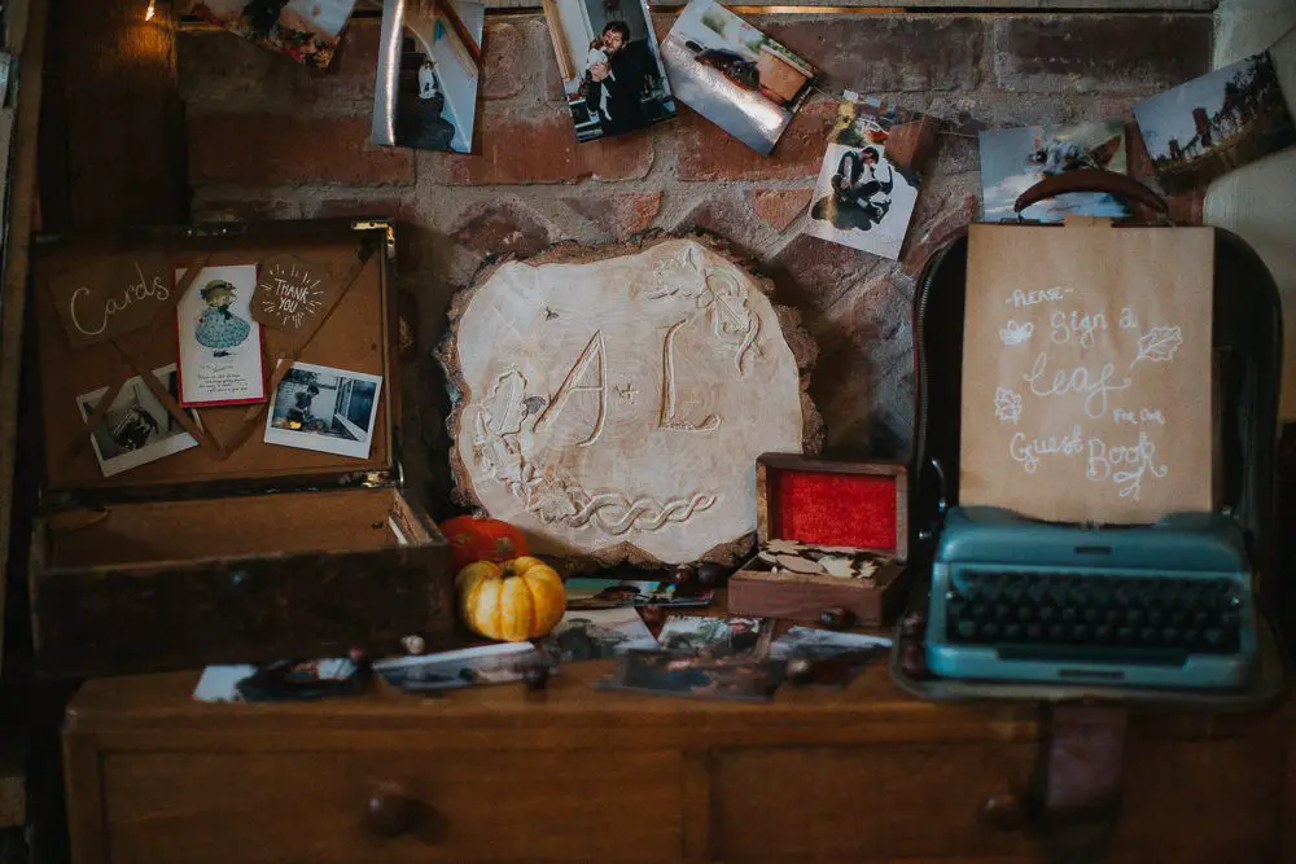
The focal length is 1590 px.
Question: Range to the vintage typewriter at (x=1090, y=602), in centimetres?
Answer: 139.9 centimetres

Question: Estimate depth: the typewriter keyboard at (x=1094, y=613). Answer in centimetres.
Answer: 139.5 centimetres

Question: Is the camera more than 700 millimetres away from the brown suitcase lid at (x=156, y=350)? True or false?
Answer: True

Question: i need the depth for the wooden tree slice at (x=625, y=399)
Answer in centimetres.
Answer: 169.5 centimetres

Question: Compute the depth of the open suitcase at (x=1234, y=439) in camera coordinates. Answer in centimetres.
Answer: 154.6 centimetres

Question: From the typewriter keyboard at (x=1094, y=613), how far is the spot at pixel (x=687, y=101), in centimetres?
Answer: 69.2 centimetres

